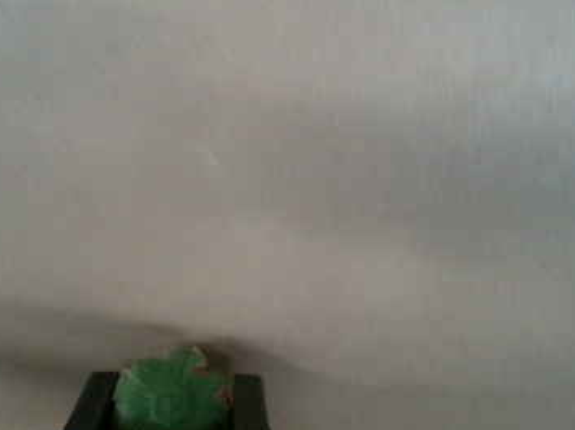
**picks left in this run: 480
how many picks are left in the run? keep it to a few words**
480 picks

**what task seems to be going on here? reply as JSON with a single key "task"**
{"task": "holding a small item in the gripper"}

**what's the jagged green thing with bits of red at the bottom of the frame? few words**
leafy top, probably a strawberry's

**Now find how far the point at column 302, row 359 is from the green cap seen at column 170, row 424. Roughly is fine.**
4 centimetres

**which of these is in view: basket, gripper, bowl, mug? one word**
gripper

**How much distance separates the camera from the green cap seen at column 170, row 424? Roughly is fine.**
13 centimetres

